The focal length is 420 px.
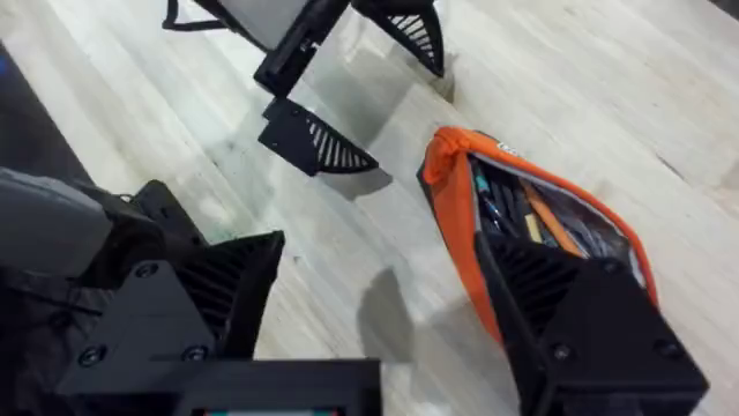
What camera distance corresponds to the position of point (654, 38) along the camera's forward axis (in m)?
0.393

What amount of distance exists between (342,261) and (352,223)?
4.0 centimetres

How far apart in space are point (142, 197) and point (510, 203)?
1.308 ft

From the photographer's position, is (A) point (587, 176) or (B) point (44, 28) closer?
(A) point (587, 176)

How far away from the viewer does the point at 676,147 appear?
1.223 feet

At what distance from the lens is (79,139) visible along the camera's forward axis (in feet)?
1.728

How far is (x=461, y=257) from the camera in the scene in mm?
343

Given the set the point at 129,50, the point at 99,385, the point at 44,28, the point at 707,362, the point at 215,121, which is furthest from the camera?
the point at 44,28

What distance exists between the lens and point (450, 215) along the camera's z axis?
34.5cm

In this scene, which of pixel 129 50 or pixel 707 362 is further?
pixel 129 50

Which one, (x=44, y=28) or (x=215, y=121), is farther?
(x=44, y=28)

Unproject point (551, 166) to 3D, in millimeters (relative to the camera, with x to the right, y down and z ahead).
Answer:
(165, -33, 395)

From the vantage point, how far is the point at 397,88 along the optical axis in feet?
1.457

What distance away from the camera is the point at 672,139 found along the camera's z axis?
375 millimetres

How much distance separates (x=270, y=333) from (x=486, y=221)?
243 mm

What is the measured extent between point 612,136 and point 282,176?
327 millimetres

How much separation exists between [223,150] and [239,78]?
0.088 meters

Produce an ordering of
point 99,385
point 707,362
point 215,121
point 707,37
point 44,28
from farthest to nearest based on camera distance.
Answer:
1. point 44,28
2. point 215,121
3. point 707,37
4. point 707,362
5. point 99,385

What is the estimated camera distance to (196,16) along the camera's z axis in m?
0.515

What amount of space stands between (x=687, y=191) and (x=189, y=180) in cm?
49.5

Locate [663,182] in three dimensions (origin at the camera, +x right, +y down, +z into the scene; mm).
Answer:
(253, -17, 371)

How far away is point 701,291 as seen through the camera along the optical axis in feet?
1.146

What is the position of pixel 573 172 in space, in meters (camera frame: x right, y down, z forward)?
(0.183, -0.027, 0.390)
